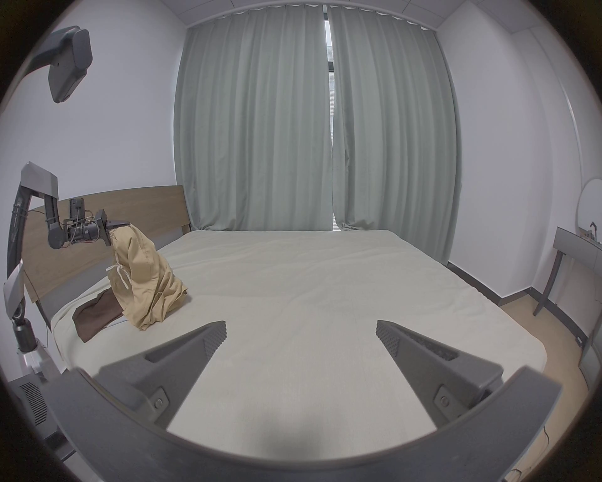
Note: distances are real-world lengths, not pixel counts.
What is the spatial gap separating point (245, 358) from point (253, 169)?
136.2cm

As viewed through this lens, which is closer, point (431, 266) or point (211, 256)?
point (431, 266)

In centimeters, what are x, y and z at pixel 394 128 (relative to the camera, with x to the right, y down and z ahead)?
(81.8, -97.8, 111.4)

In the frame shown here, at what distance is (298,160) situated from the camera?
128.0 cm

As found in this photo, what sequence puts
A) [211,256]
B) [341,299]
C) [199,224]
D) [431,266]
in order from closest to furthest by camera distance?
[341,299], [431,266], [211,256], [199,224]

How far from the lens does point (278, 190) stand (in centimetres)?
138.2

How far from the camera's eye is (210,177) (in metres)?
1.36

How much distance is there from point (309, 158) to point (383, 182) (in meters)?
0.69

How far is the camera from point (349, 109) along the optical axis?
3.593ft

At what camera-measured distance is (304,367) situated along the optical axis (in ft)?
1.01

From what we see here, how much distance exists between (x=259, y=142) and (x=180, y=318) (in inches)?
53.82

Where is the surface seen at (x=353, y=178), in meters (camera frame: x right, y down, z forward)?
(0.448, -0.533, 1.295)

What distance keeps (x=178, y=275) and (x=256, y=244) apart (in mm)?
551

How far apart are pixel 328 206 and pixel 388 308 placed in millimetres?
1078

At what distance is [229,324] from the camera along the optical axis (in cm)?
43.0

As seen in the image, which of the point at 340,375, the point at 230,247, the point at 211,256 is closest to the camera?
the point at 340,375

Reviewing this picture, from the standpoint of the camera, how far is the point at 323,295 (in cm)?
56.4

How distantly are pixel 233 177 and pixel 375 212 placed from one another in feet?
4.32

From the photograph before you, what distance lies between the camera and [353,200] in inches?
53.76

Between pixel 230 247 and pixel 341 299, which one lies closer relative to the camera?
pixel 341 299

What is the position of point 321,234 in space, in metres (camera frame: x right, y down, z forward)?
(0.170, -0.058, 1.330)

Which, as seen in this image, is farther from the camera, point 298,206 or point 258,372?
point 298,206

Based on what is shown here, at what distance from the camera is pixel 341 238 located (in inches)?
48.57
